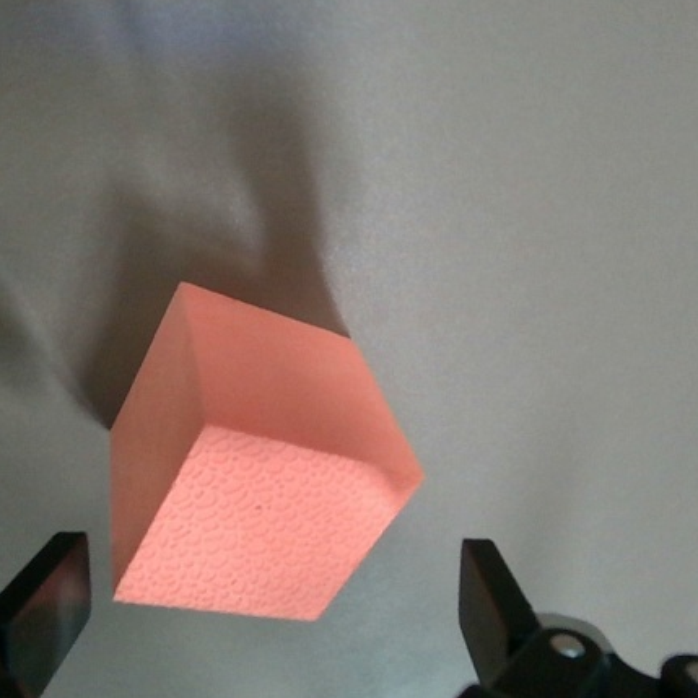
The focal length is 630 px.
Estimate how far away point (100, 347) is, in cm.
18.2
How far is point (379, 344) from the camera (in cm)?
20.7
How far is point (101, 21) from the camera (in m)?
0.138
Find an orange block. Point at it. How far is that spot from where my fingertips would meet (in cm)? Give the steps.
Where the fingertips would meet: at (276, 569), depth ≈ 16.4 cm
Orange block: at (266, 466), depth ≈ 13.9 cm
Forward = object depth − fingertip depth = 13.9 − 16.4 = -2.5 cm
Right of the fingertips ≈ -0.1 cm
Down from the fingertips ≈ -3.2 cm
Straight-line distance = √(forward² + right² + down²) = √((-2.5)² + (-0.1)² + (-3.2)²) = 4.1 cm
